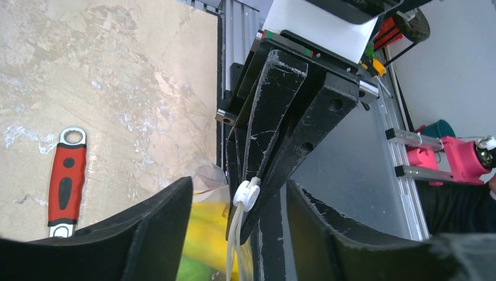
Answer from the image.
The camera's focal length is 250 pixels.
Which way, and how far, should the hand shift sideways to be centered on the green fruit at x=193, y=267? Tell me briefly.

Maybe 44mm to the left.

